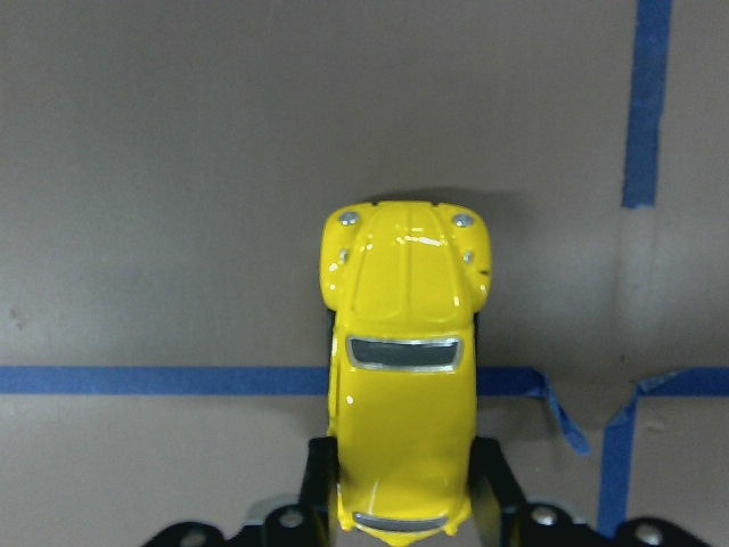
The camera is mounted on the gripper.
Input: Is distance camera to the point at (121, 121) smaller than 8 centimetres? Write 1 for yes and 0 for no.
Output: 0
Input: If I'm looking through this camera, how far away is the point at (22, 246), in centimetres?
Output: 17.0 centimetres
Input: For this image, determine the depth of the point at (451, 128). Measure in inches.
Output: 6.3 inches
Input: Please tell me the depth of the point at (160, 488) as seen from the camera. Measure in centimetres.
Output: 18.5 centimetres
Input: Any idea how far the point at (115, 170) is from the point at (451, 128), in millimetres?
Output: 105 millimetres
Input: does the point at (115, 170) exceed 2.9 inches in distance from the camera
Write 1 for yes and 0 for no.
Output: 1
